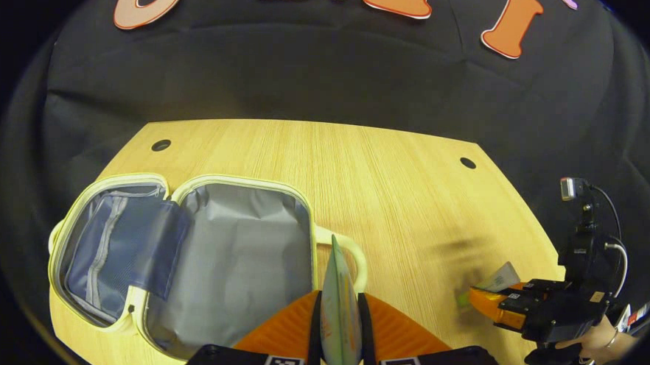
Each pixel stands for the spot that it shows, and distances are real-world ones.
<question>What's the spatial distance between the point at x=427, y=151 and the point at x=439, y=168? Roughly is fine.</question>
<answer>about 9 cm</answer>
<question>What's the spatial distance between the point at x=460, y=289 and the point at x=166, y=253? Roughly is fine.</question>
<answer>about 48 cm</answer>
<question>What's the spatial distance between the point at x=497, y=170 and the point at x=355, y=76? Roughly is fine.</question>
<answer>about 60 cm</answer>
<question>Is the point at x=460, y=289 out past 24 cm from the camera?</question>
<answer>yes</answer>
